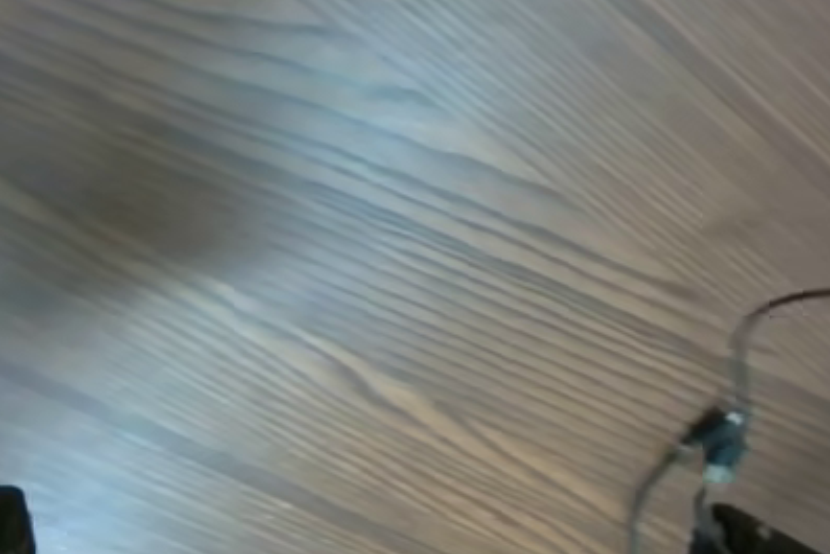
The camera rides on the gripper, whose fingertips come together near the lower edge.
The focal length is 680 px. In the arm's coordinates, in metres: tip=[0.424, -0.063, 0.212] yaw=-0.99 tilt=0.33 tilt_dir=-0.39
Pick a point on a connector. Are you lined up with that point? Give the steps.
Connector: at (720, 435)
Where the gripper would land: (234, 237)
Error right in the picture ≈ 0.273 m
Error up in the picture ≈ -0.129 m
Picture right, in the arm's axes = (cos(yaw), sin(yaw)) = (cos(-0.99), sin(-0.99)) = (0.549, -0.836)
Picture up, in the arm's axes = (-sin(yaw), cos(yaw)) = (0.836, 0.549)
Move = error right × picture right + error up × picture up = 0.273 × (0.549, -0.836) + (-0.129) × (0.836, 0.549) = (0.042, -0.299) m
Target = tip + move = (0.424, -0.063) + (0.042, -0.299) = (0.466, -0.362) m
Length of the move = √(0.042² + (-0.299)²) = 0.302 m
Lined up (within 0.02 m)? 0.302 ≥ 0.02, so no
